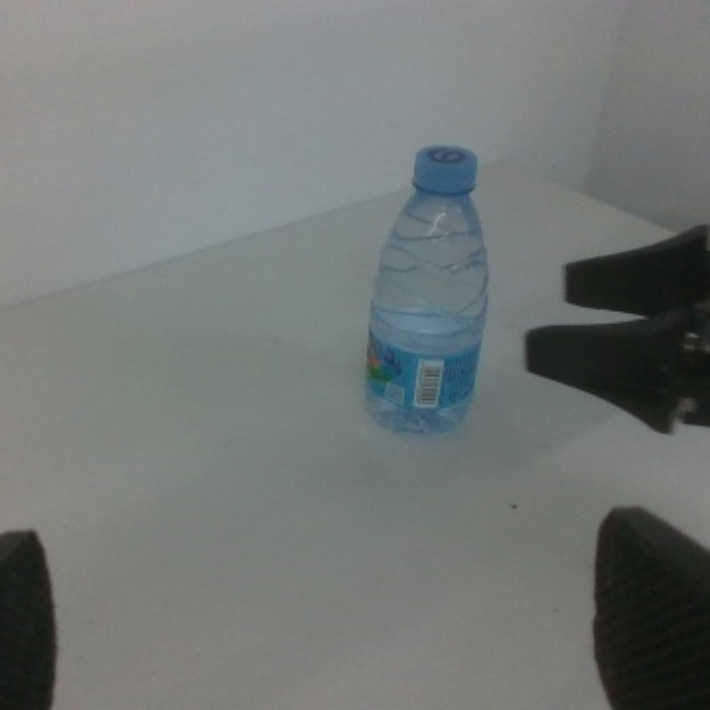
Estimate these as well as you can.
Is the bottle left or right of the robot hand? right
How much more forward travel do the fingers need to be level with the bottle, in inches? 14.0 in
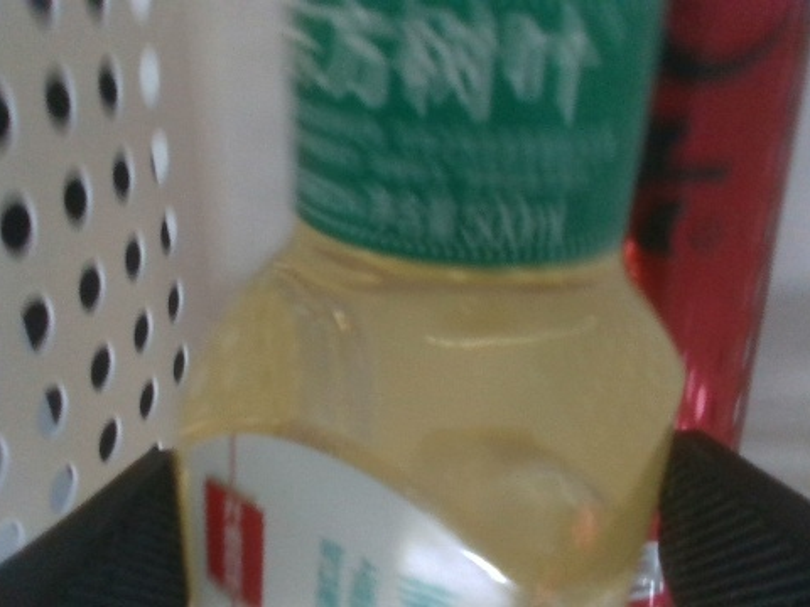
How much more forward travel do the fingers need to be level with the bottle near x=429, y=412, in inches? 1.9 in
